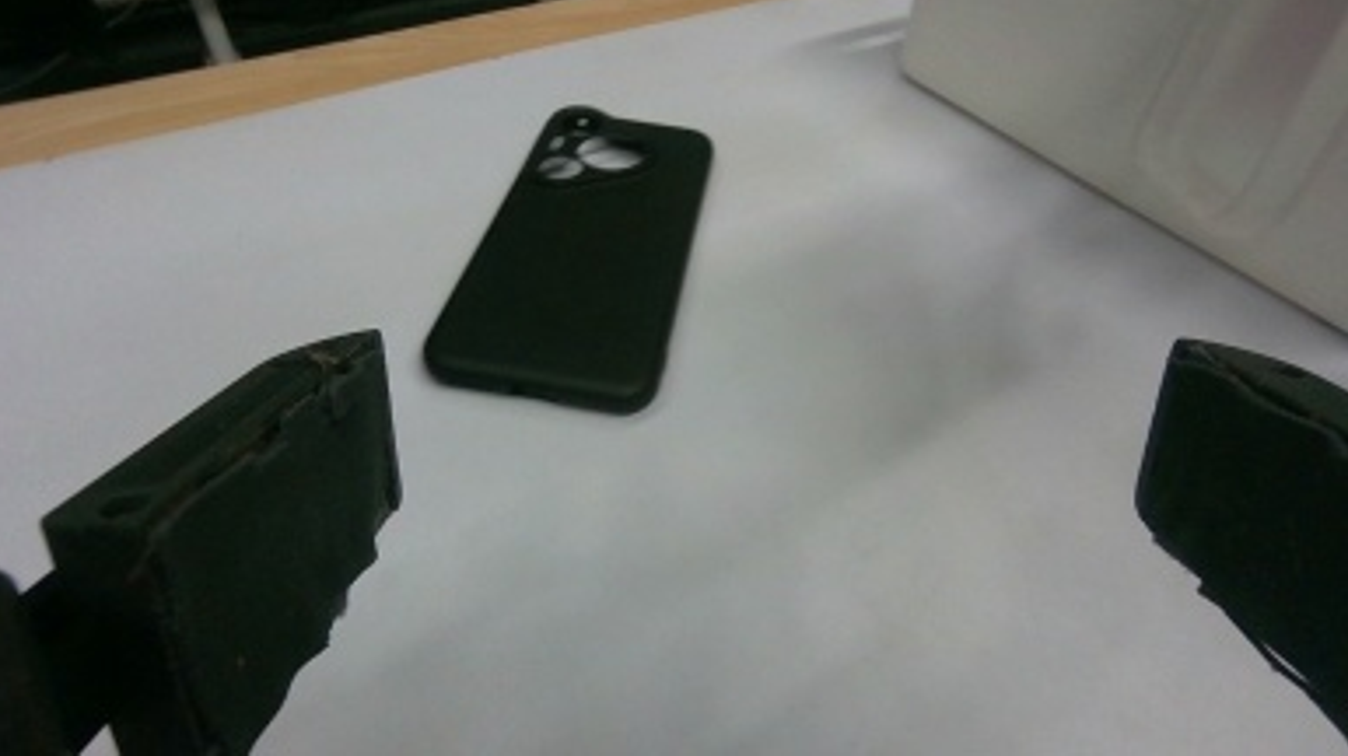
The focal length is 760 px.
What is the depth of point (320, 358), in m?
0.076
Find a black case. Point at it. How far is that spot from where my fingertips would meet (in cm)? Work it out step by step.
Where the fingertips would meet: at (761, 387), depth ≈ 11.4 cm
Black case: at (575, 260), depth ≈ 27.8 cm
Ahead = object depth − fingertip depth = 27.8 − 11.4 = 16.4 cm
Right of the fingertips ≈ -5.4 cm
Down from the fingertips ≈ -3.5 cm
Distance = √(ahead² + right² + down²) = √(16.4² + (-5.4)² + (-3.5)²) = 17.6 cm
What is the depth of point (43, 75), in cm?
148.3
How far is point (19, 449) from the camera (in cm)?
21.6
